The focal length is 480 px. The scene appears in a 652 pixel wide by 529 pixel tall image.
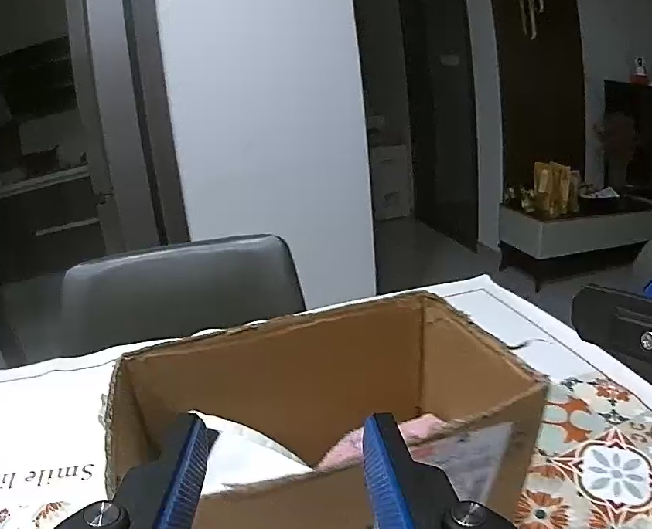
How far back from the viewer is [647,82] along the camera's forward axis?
97.17 inches

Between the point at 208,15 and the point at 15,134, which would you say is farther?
the point at 15,134

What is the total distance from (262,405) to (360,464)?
0.155 meters

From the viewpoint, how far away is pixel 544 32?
7.432 ft

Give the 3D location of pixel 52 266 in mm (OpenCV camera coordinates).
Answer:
(-1931, -20, 2978)

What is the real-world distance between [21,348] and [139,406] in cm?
152.9

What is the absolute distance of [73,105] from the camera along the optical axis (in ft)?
9.681

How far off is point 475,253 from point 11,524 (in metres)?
2.920

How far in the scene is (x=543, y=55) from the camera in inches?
91.05

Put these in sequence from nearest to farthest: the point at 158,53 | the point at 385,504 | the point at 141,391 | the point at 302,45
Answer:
1. the point at 385,504
2. the point at 141,391
3. the point at 158,53
4. the point at 302,45

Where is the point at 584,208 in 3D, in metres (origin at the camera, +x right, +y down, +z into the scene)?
(1.412, -0.326, 2.318)

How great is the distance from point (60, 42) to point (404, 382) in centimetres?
347.9

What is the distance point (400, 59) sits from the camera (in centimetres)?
344.1

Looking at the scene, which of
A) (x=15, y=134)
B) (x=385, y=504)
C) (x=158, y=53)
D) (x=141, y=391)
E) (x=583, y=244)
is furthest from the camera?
(x=15, y=134)

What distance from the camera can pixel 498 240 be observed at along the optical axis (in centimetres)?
265.2

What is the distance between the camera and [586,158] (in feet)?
8.549

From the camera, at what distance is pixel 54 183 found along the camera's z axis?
287.3 centimetres

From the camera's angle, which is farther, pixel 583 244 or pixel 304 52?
pixel 583 244

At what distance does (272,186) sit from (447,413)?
1.166 metres

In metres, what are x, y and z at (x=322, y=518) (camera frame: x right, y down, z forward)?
(0.000, 0.120, 0.202)

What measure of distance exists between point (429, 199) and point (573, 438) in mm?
3224

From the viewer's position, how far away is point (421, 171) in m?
3.530

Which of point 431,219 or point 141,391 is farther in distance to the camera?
point 431,219
